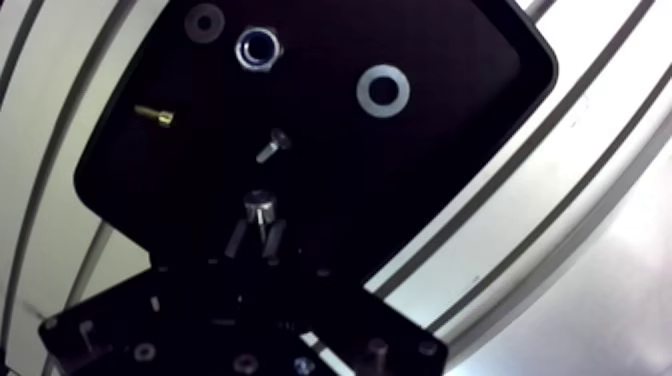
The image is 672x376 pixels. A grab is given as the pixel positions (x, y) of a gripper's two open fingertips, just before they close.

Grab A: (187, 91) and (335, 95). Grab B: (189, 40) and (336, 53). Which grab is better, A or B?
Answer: B

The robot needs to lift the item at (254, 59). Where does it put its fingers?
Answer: [[250, 2], [270, 93]]

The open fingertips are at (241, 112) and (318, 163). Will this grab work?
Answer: Yes

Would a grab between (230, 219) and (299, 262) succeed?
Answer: No

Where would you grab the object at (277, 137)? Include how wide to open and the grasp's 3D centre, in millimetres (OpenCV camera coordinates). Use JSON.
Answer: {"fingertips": [[254, 130], [296, 157]], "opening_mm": 23, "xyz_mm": [-25, -24, 170]}

